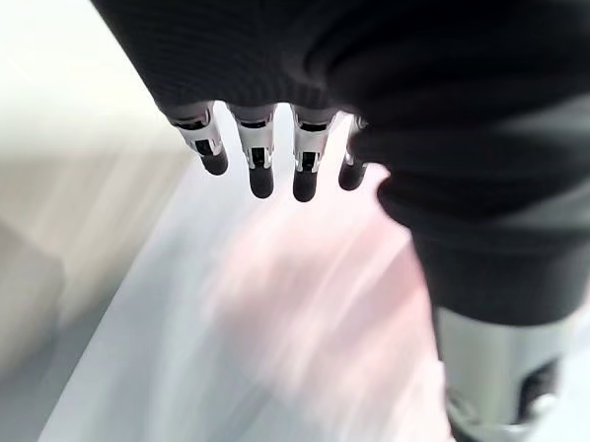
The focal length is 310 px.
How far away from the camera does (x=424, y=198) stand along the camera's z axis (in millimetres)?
62

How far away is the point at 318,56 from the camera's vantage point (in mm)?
61

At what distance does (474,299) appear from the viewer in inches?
2.69

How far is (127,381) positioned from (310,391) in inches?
9.59

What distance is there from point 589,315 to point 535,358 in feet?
1.27

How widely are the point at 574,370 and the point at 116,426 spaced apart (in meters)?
0.59

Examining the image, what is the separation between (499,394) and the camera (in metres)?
0.08

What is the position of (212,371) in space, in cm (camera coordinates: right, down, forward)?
(-10.6, 19.5, 38.8)

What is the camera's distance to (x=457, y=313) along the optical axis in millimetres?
74

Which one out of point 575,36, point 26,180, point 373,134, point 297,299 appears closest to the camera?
point 575,36

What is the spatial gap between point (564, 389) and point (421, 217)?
468 mm

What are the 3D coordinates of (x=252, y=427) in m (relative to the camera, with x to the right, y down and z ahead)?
(-0.058, 0.280, 0.400)

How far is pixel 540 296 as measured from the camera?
62 millimetres

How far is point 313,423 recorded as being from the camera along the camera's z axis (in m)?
0.39

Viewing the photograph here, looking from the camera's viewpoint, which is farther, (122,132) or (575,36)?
(122,132)

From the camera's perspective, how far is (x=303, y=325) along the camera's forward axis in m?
0.36

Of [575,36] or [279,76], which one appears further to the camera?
[279,76]

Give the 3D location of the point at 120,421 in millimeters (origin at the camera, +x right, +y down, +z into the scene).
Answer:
(-242, 279, 412)

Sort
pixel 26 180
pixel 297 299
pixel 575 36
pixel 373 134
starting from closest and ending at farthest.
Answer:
pixel 575 36 < pixel 373 134 < pixel 26 180 < pixel 297 299

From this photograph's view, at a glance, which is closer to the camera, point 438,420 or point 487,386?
point 487,386

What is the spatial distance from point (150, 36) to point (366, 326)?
1.156ft

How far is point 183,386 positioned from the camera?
1.296 ft

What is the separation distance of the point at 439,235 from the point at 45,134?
0.786 feet
